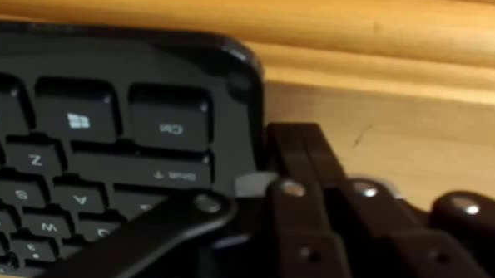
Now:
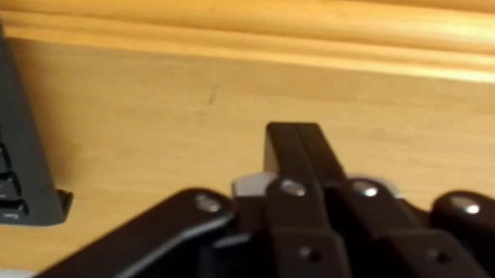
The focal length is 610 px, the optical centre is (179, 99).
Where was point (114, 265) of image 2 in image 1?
on the gripper
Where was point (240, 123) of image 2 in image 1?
[385, 171]
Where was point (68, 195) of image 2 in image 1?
hidden
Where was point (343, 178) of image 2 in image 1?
on the gripper
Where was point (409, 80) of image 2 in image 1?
out of view
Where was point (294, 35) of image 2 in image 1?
[488, 64]
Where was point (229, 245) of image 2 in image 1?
on the gripper
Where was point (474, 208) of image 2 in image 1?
on the gripper
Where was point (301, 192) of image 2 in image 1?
on the gripper
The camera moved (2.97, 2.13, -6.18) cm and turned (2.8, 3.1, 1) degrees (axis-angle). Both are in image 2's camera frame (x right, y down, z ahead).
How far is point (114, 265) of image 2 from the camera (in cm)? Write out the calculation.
Same point in image 1: it moves with the camera, so can't triangulate
Depth ~ 10.1 cm
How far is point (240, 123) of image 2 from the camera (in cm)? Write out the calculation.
Same point in image 1: (385, 171)
Lens distortion: small
Without the rotation = (385, 171) rotated by (-2.8, -3.1, -1) degrees = (352, 197)
Parallax in x = 352 - 240 = 112 px
Pixels from centre = 352 - 179 = 173 px
Depth = (focal length * move right - pixels from centre * move ahead) / parallax = (610 * 2.97 - 173 * (-6.18)) / 112 = (1811.7 - (-1069.14)) / 112 = 2880.84 / 112 = 25.7 cm
